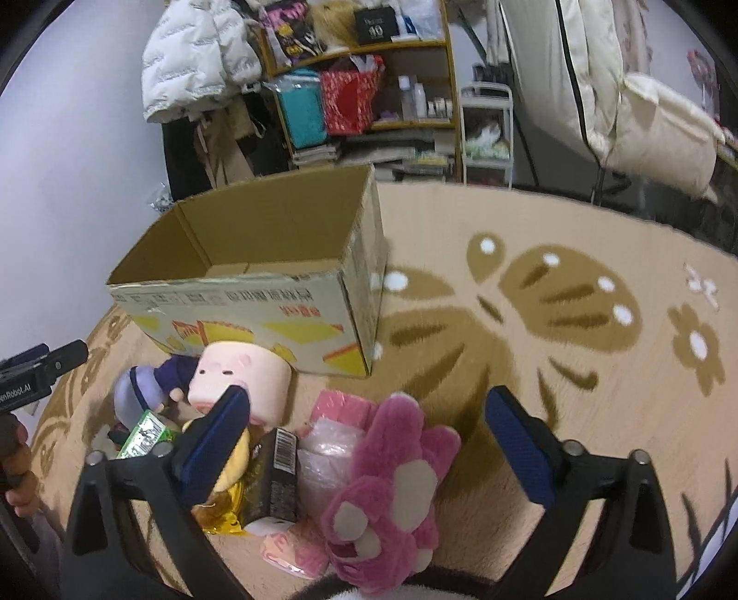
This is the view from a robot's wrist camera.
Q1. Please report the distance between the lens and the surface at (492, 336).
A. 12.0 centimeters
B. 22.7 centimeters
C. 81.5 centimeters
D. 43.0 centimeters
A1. B

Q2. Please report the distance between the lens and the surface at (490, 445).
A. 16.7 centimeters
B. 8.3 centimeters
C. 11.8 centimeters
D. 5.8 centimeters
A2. A

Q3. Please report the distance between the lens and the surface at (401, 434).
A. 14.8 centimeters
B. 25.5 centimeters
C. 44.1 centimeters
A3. A

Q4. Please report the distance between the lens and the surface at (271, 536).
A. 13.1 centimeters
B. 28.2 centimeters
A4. A

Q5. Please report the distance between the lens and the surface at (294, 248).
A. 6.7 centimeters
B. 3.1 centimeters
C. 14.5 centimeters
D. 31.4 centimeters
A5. D

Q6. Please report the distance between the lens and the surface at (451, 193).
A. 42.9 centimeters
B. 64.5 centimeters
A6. A

